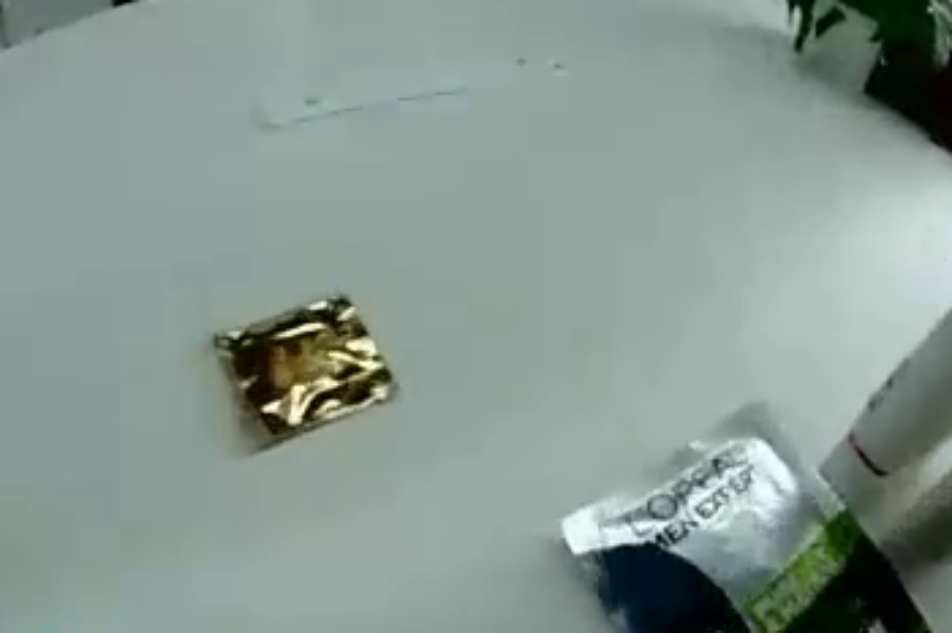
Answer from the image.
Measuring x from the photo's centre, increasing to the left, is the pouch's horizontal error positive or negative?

negative

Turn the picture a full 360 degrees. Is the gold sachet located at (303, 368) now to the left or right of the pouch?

left

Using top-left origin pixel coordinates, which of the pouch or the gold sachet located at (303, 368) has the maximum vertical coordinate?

the pouch

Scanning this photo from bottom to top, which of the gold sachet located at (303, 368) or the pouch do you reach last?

the gold sachet

